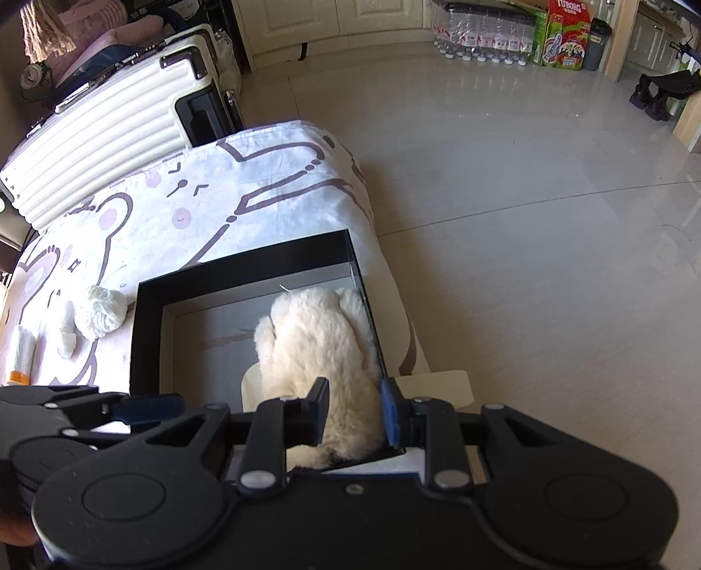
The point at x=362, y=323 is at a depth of 23 centimeters.
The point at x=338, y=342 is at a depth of 21 centimeters.
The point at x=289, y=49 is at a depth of 104 centimeters.
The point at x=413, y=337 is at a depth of 32 centimeters.
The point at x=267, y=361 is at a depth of 23 centimeters.
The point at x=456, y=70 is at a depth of 93 centimeters.
